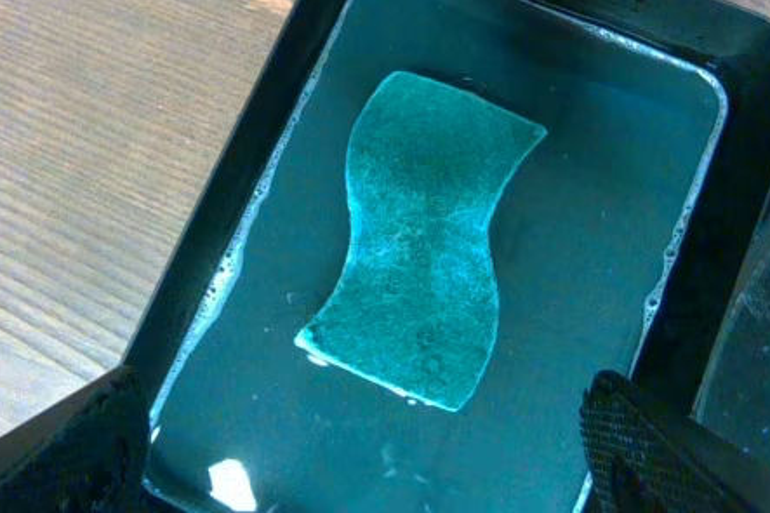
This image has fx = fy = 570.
**Question:** In the wrist-mounted camera's frame, is an up or a down shift needed to point at the small rectangular tray at [657, 77]?
**Answer:** Up.

